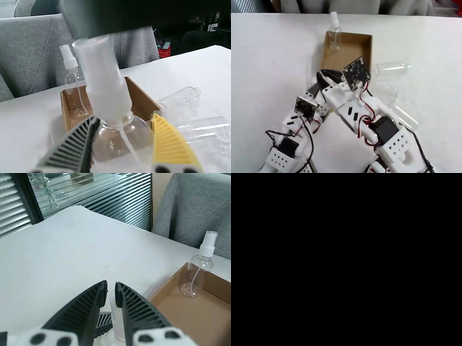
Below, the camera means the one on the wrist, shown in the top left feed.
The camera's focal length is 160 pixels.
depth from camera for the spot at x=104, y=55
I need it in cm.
Roughly 7.9 centimeters.
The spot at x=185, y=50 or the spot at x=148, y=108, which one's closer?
The spot at x=148, y=108.
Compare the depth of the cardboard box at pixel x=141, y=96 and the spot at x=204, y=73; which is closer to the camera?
Looks like the cardboard box at pixel x=141, y=96.
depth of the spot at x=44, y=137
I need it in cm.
33.7 centimeters.
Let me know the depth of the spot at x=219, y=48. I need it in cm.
Maybe 63.5 centimeters.
